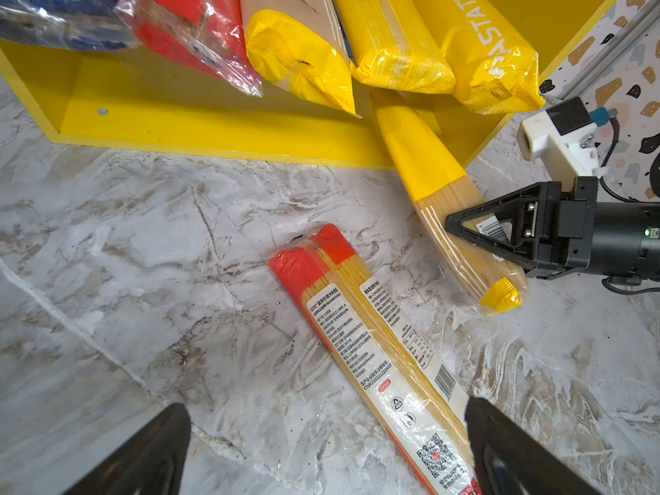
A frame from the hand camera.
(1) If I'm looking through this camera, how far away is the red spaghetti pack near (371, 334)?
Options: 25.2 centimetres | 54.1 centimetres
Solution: 25.2 centimetres
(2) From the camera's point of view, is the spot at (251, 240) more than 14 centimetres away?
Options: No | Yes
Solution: Yes
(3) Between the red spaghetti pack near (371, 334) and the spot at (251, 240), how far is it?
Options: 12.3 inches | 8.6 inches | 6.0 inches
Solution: 6.0 inches
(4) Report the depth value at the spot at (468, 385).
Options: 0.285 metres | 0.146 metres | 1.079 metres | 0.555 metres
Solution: 0.285 metres
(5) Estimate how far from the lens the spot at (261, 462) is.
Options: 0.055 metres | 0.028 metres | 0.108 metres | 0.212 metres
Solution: 0.212 metres
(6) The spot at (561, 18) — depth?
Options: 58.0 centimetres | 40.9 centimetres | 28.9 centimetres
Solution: 28.9 centimetres
